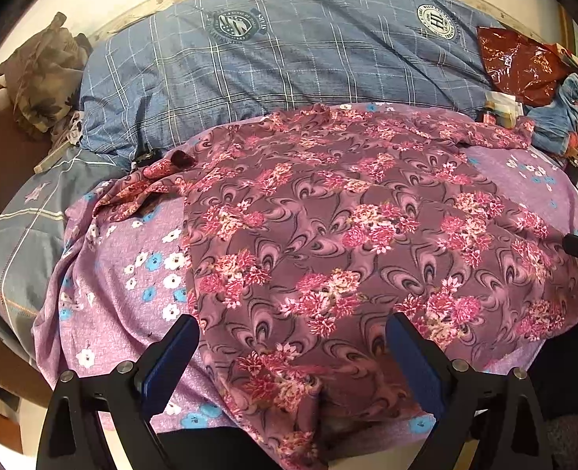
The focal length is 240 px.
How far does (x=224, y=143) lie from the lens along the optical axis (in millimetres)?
392

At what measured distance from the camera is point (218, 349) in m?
0.160

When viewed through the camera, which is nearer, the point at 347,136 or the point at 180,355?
the point at 180,355

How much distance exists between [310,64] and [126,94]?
1.546 ft

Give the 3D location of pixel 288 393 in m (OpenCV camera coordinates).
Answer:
(0.000, 0.099, 0.128)

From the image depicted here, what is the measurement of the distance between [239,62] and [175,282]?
488mm

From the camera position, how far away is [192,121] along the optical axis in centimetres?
48.6

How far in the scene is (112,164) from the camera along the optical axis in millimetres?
479

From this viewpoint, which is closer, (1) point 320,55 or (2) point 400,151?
(2) point 400,151

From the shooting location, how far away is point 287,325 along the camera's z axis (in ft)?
0.550

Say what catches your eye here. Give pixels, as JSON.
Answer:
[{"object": "maroon floral-print garment", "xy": [329, 246]}]

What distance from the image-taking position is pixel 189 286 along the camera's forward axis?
0.203 metres

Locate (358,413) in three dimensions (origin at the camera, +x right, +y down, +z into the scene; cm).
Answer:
(4.4, 11.1, 11.6)

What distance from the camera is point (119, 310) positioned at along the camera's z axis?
19.3 cm

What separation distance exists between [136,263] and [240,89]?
428mm

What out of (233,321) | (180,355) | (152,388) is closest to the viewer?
(152,388)

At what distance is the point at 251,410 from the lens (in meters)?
0.126

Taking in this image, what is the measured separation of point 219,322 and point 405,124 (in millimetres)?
415
